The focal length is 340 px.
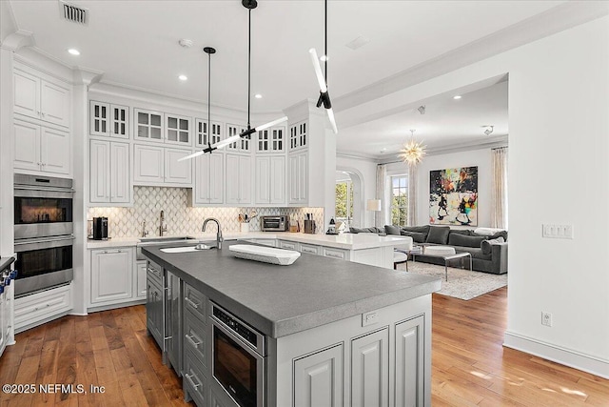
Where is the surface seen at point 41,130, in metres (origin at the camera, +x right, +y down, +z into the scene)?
(-2.82, -0.79, 3.63)

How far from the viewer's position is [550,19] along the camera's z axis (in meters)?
2.76

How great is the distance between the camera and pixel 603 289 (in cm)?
256

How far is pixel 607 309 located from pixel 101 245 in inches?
198

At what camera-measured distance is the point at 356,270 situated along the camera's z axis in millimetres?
2172

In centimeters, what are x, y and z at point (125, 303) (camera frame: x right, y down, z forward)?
(-234, 130, 441)

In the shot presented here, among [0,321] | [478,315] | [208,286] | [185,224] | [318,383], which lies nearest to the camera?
[318,383]

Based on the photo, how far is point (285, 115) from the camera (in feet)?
18.3

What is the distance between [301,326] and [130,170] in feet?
13.6

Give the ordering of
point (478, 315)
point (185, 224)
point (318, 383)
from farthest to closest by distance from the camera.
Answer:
point (185, 224) → point (478, 315) → point (318, 383)

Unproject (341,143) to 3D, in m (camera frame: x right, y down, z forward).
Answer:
(0.95, -1.55, 8.75)

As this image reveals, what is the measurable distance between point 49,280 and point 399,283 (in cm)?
384

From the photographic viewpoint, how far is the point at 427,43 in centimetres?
322

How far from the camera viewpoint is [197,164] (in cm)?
512

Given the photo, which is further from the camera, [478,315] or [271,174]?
[271,174]

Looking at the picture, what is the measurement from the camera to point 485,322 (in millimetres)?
3830

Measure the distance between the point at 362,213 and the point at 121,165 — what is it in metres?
7.76

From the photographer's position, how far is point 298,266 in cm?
231

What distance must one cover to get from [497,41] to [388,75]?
1180 millimetres

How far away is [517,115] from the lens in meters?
3.07

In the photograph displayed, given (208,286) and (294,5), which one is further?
(294,5)

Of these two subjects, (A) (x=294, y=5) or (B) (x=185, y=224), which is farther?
(B) (x=185, y=224)

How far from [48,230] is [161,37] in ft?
7.87
